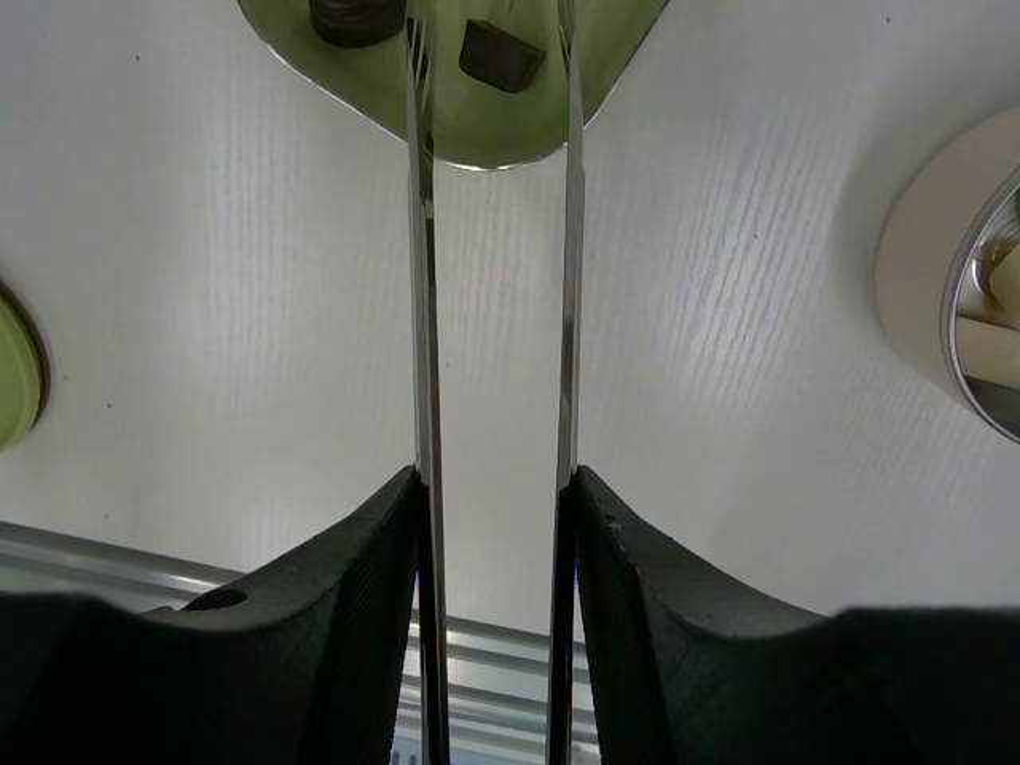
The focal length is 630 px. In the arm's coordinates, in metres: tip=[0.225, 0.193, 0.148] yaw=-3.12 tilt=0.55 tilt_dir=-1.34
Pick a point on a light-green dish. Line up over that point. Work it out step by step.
Light-green dish: pixel (19, 359)
Where the gripper would land: (536, 332)
Error right in the picture ≈ -0.251 m
Error up in the picture ≈ -0.021 m
Picture right, in the arm's axes = (cos(yaw), sin(yaw)) = (cos(-3.12), sin(-3.12)) = (-1.000, -0.022)
Picture up, in the arm's axes = (-sin(yaw), cos(yaw)) = (0.022, -1.000)
Move = error right * picture right + error up * picture up = -0.251 * (-1.000, -0.022) + (-0.021) * (0.022, -1.000) = (0.251, 0.027) m
Target = tip + move = (0.225, 0.193) + (0.251, 0.027) = (0.476, 0.220) m
Distance to move = sqrt(0.251^2 + 0.027^2) = 0.252 m
Lined up already (within 0.02 m)? 0.252 >= 0.02, so no
